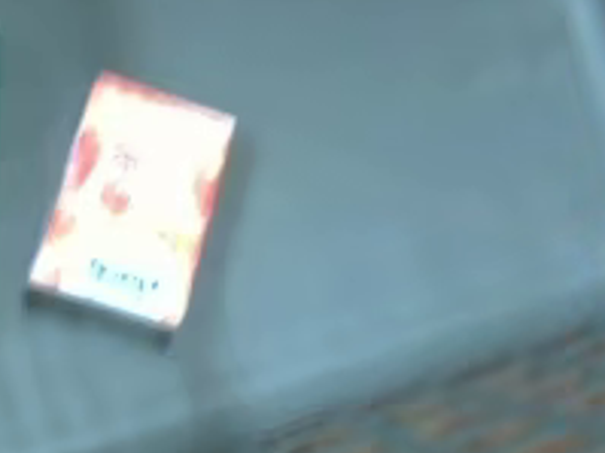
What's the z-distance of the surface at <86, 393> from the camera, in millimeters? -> 334 millimeters
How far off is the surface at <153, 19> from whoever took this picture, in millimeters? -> 362 millimeters
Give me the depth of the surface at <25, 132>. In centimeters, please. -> 33.8 centimeters
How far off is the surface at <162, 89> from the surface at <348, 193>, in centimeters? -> 8.1 centimeters
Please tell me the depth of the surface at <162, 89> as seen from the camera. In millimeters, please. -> 360 millimeters
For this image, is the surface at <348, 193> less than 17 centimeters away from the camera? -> No
